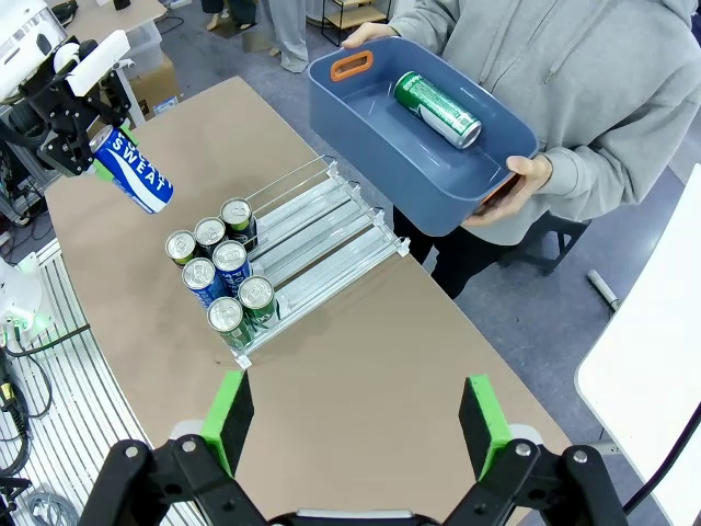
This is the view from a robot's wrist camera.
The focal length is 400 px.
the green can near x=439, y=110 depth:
0.559 m
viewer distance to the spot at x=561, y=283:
1.810 m
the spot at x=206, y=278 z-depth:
0.557 m
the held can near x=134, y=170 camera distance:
0.428 m
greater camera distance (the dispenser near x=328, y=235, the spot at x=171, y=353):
The dispenser near x=328, y=235
